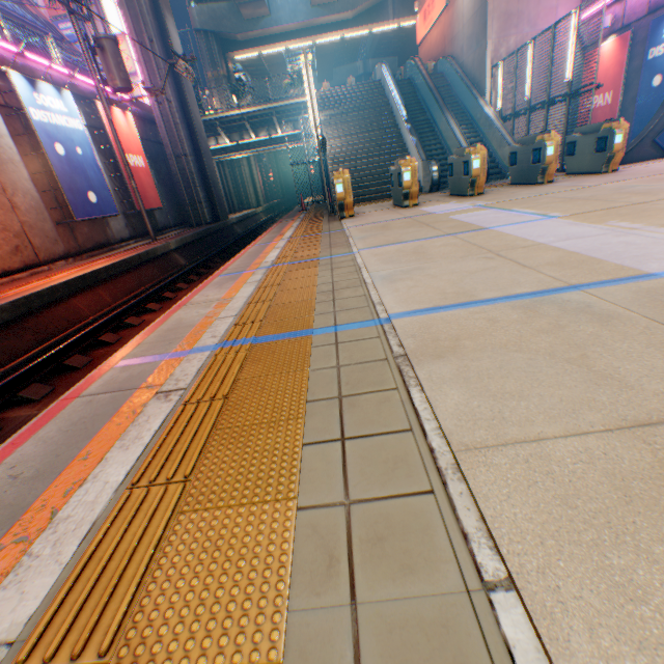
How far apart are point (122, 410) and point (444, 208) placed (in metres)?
8.75

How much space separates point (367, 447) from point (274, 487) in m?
0.44

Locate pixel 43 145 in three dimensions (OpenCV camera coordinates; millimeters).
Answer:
(-9288, -5986, 10672)

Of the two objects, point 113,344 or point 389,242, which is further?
point 113,344

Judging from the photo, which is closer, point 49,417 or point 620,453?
point 620,453

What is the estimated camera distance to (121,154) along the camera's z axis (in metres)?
13.6

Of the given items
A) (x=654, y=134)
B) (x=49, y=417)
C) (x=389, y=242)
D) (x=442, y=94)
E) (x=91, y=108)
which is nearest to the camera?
(x=49, y=417)

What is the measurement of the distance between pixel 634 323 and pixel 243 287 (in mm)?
4025

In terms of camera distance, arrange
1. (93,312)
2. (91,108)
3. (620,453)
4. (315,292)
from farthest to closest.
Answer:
1. (91,108)
2. (93,312)
3. (315,292)
4. (620,453)

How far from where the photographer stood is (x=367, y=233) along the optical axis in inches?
272

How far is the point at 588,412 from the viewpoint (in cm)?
145

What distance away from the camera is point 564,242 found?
3943mm

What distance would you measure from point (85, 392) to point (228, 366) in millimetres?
1117

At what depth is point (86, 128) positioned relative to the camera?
542 inches

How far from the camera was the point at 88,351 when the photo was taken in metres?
6.92

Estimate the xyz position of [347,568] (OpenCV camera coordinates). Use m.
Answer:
(0.05, 0.75, 1.05)

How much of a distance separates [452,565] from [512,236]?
472 centimetres

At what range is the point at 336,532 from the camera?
3.83 feet

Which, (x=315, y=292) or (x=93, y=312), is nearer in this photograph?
(x=315, y=292)

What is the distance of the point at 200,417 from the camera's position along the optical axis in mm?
1898

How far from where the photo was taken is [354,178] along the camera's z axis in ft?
52.3

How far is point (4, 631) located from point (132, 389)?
1.52m

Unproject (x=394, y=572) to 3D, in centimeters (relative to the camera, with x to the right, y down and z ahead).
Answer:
(19, 74, 102)
